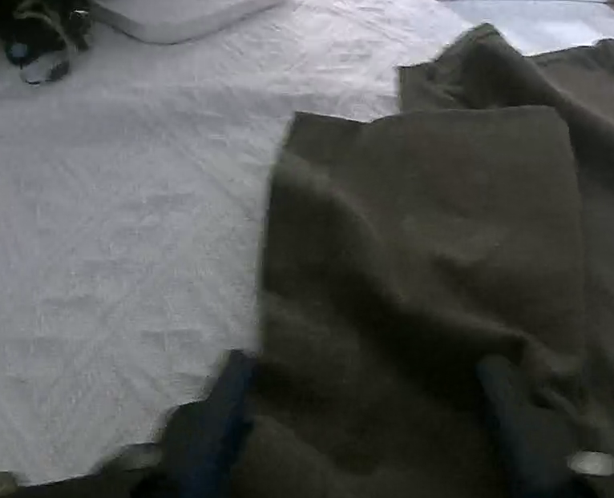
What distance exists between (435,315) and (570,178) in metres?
0.072

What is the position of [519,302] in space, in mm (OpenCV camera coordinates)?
(55, 14, 120)

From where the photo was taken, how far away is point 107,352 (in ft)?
0.425

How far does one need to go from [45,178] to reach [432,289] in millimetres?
146

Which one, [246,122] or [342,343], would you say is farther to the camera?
[246,122]

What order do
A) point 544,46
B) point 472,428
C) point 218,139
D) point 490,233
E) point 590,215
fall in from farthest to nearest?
point 544,46 → point 218,139 → point 590,215 → point 490,233 → point 472,428

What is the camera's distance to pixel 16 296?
139 millimetres

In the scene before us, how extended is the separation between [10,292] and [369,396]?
0.383 ft

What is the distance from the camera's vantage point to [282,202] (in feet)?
0.498

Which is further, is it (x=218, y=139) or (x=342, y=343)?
(x=218, y=139)

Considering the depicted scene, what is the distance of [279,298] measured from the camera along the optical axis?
0.450 ft

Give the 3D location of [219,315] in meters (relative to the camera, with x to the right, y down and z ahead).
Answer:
(-0.025, 0.019, 0.138)

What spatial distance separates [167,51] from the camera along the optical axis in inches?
8.82

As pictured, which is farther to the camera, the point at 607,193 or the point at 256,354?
the point at 607,193

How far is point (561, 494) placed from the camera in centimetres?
6.4

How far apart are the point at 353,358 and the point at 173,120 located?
0.405 feet

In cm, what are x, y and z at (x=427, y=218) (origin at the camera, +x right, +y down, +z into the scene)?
(3.6, -0.9, 14.4)

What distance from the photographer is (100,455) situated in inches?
4.41

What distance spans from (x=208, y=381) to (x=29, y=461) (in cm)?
5.7

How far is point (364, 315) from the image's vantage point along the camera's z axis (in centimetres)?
12.7

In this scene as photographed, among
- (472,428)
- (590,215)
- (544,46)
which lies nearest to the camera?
(472,428)

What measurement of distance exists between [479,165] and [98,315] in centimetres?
12.9

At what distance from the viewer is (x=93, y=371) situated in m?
0.126
